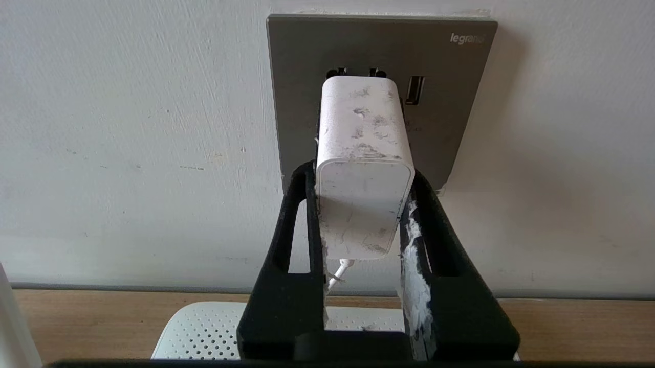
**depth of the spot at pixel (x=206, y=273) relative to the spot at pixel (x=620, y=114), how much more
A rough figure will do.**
8 centimeters

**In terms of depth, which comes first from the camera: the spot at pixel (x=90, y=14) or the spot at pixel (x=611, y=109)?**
the spot at pixel (x=90, y=14)

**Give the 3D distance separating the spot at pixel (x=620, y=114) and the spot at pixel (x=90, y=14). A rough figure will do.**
26 centimeters

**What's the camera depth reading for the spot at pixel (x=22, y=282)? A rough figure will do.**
26 centimeters

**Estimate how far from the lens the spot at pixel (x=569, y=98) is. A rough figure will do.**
17 centimeters

